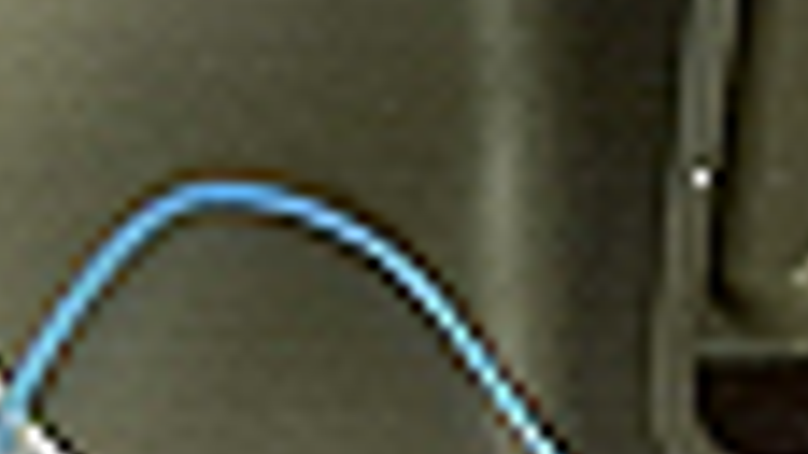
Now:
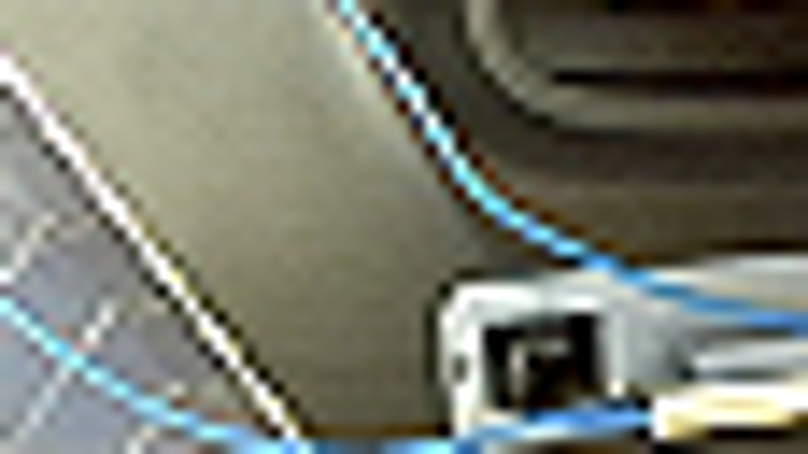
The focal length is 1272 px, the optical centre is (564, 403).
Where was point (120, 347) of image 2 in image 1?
out of view
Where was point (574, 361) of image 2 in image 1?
out of view
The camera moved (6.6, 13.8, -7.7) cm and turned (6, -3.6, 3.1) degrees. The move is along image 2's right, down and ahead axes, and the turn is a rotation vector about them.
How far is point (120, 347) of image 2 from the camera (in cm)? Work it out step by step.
Same point in image 1: out of view, so can't triangulate
Depth by eye ~ 67.7 cm
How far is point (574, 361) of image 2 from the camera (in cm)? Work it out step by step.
Same point in image 1: out of view, so can't triangulate
Depth by eye ~ 41.1 cm
